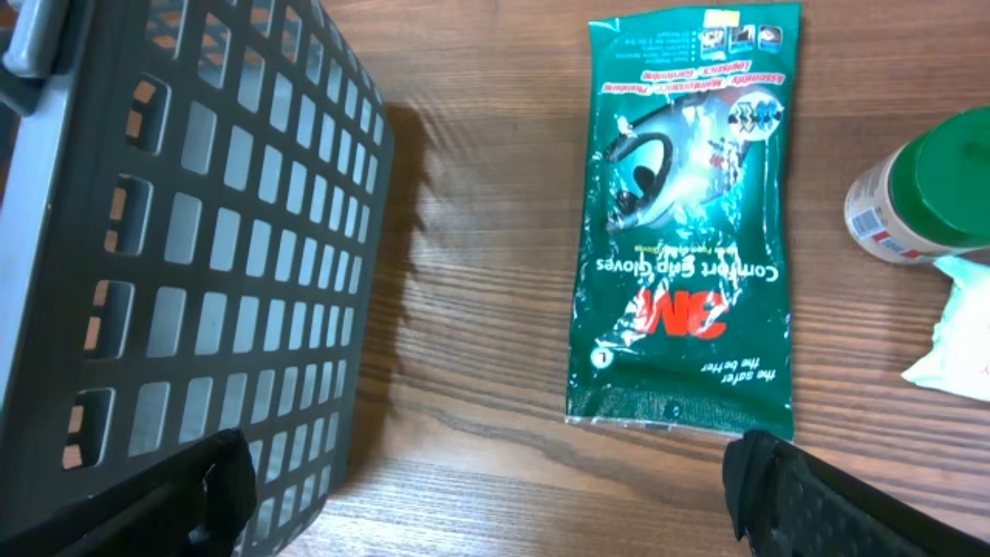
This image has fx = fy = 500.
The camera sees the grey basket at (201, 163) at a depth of 7.7 inches.
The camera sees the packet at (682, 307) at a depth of 13.0 inches.
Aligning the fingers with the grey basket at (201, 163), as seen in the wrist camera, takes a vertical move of 1.1 inches up.
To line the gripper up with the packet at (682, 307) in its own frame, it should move 4.9 inches right and 3.5 inches down.
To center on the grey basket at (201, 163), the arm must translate left.
